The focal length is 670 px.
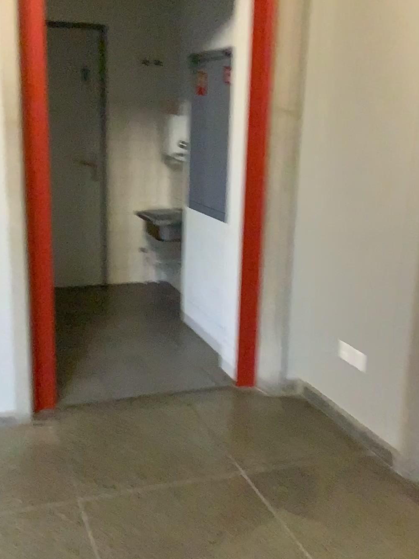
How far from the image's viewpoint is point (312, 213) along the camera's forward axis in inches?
132

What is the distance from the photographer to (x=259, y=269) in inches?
135

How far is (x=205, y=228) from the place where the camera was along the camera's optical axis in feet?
13.8

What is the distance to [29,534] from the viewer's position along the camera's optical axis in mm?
2293

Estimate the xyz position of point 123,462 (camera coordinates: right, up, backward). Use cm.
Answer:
(-36, -76, -280)

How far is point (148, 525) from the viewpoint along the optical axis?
2.38m

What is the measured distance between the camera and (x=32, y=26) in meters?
2.80

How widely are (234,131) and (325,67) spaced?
60cm

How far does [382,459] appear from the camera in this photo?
9.61 ft

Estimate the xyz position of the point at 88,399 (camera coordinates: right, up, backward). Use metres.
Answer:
(-0.61, -0.61, -3.38)

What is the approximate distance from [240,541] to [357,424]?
1.02 m

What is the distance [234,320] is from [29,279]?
114 cm

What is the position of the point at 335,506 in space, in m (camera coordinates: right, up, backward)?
(0.47, -0.85, -2.56)

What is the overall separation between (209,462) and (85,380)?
3.46 ft

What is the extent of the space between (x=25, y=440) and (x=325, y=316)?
1.54 m

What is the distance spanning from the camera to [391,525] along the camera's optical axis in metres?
2.46

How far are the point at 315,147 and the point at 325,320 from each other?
85 cm

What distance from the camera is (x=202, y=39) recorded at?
4.10m
